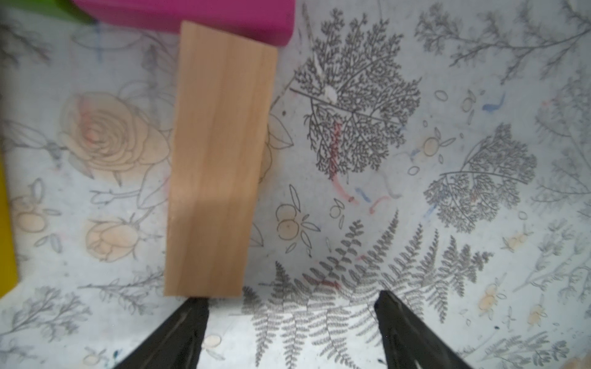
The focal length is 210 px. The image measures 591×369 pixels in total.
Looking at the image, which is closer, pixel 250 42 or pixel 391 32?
pixel 250 42

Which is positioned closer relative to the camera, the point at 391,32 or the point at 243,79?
the point at 243,79

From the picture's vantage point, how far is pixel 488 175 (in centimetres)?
11.7

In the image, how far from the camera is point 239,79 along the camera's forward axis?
0.215 feet

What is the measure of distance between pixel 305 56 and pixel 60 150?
0.312 feet

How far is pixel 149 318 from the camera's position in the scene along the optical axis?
0.095 metres

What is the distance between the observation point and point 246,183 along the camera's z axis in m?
0.075

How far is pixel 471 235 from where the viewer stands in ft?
0.411

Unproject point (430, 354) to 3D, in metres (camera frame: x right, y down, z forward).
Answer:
(0.041, 0.047, 0.061)

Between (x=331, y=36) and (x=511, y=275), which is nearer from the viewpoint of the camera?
(x=331, y=36)

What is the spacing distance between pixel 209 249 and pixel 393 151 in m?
0.092

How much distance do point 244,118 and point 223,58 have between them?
1.7cm

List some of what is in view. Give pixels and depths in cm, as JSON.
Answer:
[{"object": "tan block", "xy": [220, 160], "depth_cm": 7.1}, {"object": "magenta block", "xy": [191, 12], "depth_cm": 5.9}, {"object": "counter", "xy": [416, 223], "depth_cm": 11.4}]

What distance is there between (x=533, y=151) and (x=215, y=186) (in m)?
0.174

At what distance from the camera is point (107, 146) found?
2.99 inches

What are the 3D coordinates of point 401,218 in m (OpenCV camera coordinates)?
(0.059, 0.017, 0.111)

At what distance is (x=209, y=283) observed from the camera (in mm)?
81

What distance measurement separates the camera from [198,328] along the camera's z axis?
0.087 metres
